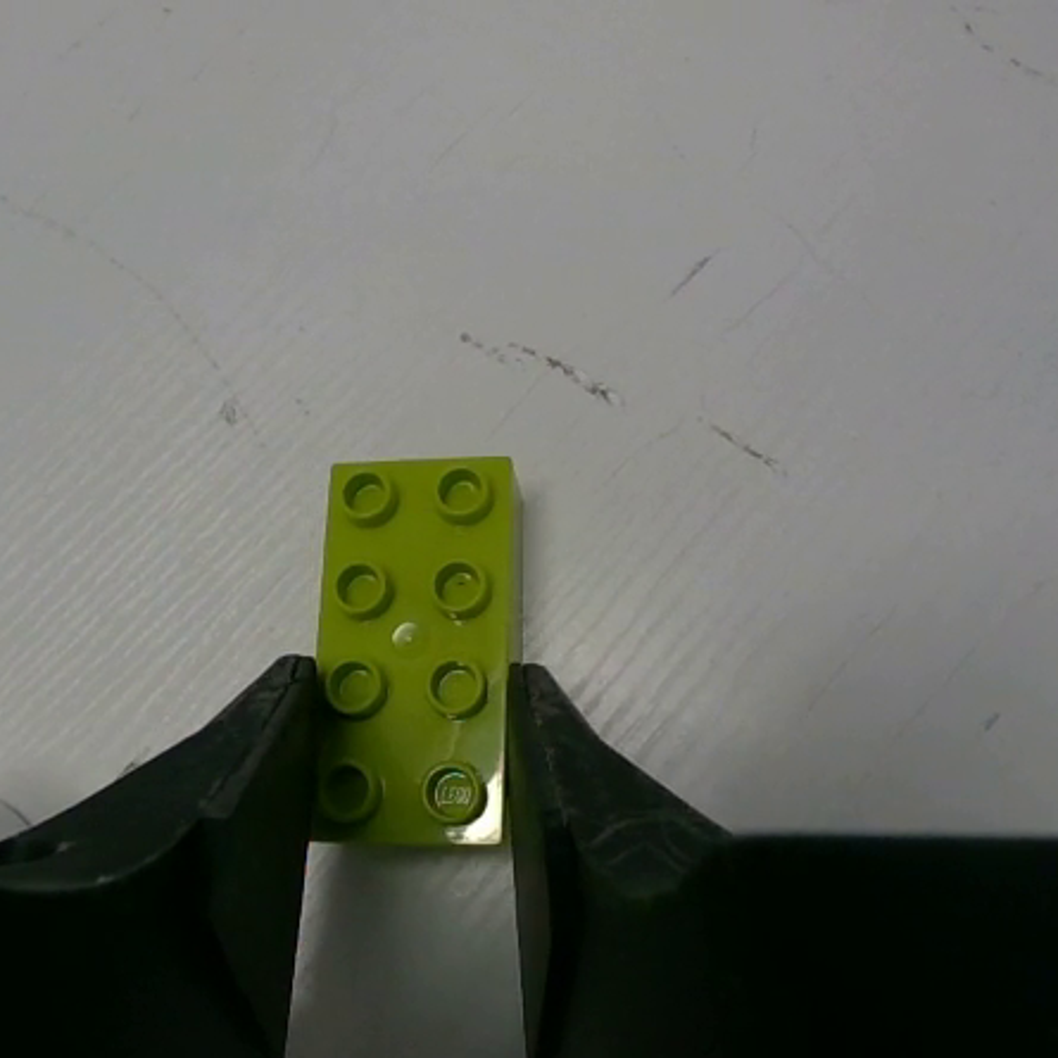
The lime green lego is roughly 3 centimetres across.
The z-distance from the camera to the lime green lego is 15 centimetres.
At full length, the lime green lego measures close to 6 centimetres.
